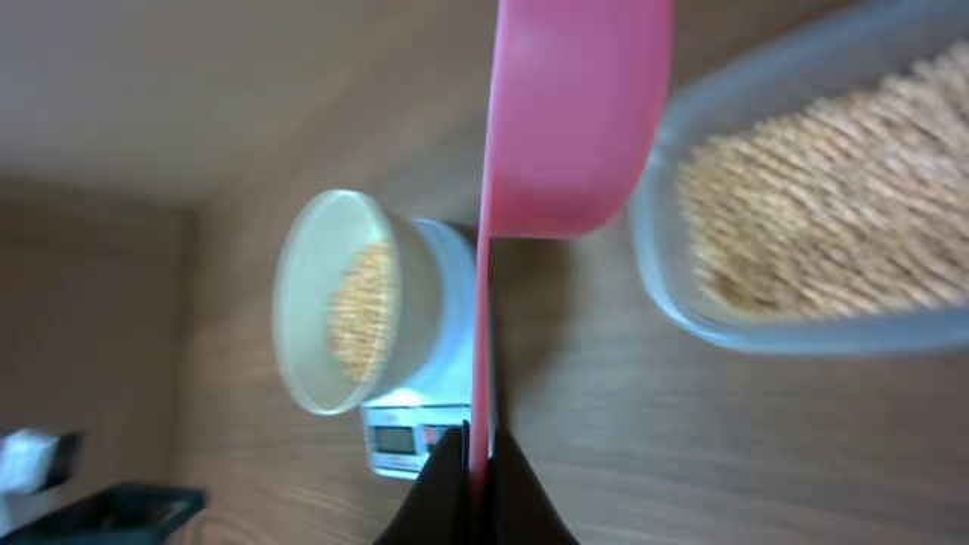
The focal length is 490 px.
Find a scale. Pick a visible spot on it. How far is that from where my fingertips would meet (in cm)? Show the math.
Where the fingertips would meet: at (478, 452), depth ≈ 9.5 cm
Scale: at (426, 407), depth ≈ 40.1 cm
Forward = object depth - fingertip depth = 40.1 - 9.5 = 30.6 cm
Right of the fingertips ≈ -4.3 cm
Down from the fingertips ≈ 7.6 cm
Straight-line distance = sqrt(forward^2 + right^2 + down^2) = sqrt(30.6^2 + (-4.3)^2 + 7.6^2) = 31.8 cm
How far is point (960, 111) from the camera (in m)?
0.18
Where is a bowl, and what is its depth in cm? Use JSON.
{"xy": [341, 221], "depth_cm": 40.9}
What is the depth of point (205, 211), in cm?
97.0
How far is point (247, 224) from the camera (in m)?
0.79
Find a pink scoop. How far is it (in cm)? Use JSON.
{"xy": [583, 50], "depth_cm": 8.5}
